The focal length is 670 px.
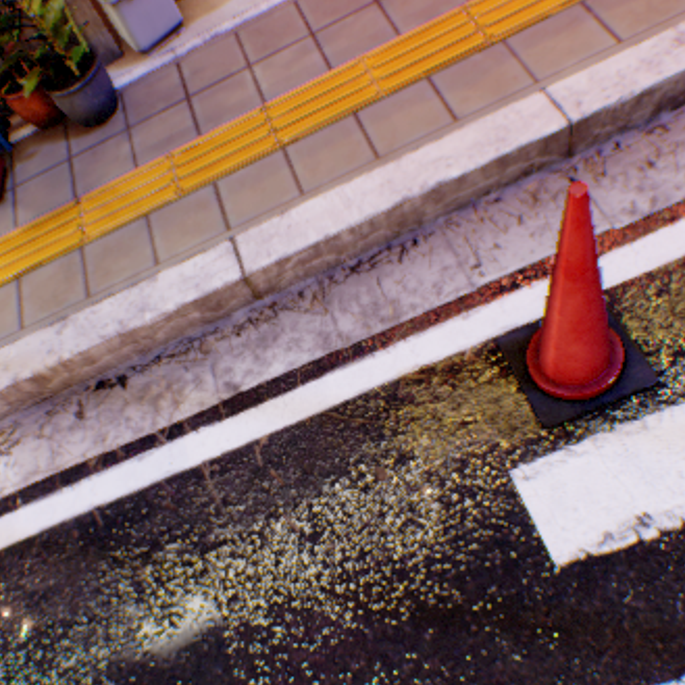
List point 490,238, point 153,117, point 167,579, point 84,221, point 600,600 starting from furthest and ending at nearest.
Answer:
point 153,117 → point 84,221 → point 490,238 → point 167,579 → point 600,600

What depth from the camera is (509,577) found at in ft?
6.69

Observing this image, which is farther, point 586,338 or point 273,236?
point 273,236

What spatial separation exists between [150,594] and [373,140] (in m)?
2.03

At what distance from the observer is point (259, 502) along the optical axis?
2.40 metres

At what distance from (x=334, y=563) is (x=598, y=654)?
0.84m

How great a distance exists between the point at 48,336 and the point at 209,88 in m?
1.51

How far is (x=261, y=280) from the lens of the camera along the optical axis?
2.77 m

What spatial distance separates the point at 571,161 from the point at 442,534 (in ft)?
5.24

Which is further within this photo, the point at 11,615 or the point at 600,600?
the point at 11,615

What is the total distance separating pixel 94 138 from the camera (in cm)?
353

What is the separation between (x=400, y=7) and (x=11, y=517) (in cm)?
293

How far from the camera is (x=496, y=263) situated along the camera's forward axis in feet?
8.70

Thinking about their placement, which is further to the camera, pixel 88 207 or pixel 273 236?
pixel 88 207

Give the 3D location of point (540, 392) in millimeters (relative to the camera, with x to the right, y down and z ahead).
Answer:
(669, 179, 2308)

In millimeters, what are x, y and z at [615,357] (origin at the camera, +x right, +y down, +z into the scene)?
(901, 58, 2274)

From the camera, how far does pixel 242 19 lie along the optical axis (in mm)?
3686

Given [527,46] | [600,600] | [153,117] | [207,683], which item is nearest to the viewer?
[600,600]

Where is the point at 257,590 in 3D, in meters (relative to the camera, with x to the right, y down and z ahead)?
(-0.30, 0.86, 2.23)

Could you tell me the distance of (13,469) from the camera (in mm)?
2787

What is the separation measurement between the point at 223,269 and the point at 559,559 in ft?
5.50

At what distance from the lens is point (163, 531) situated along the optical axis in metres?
2.45

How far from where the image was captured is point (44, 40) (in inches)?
132
